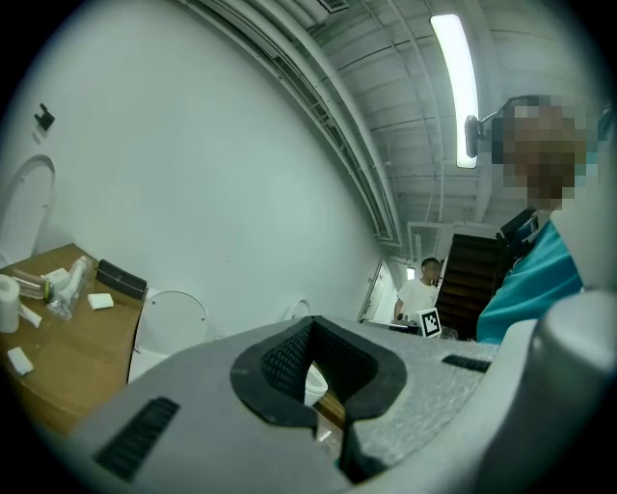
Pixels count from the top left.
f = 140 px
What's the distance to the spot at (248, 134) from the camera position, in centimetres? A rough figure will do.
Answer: 90 cm
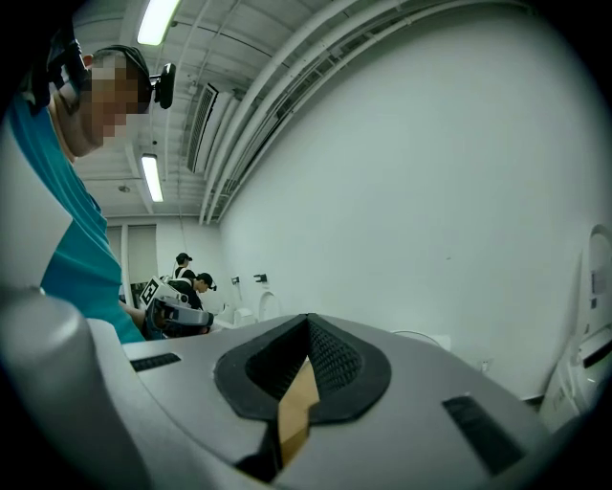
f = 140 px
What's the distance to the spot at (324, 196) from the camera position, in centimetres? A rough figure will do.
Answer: 101 cm
